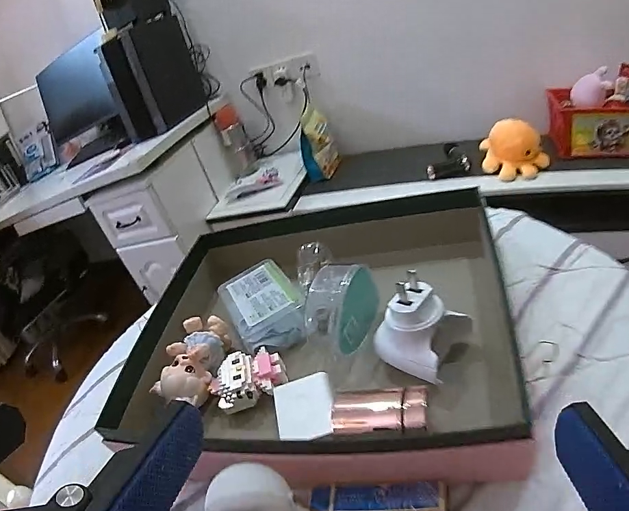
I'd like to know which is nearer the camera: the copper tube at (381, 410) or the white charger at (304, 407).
The copper tube.
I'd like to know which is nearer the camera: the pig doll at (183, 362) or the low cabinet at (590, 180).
The pig doll.
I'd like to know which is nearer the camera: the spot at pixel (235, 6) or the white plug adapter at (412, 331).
The white plug adapter at (412, 331).
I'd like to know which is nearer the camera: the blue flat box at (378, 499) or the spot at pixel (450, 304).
The blue flat box at (378, 499).
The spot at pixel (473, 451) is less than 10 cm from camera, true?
No.
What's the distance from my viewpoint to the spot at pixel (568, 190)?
Approx. 36.8 in.
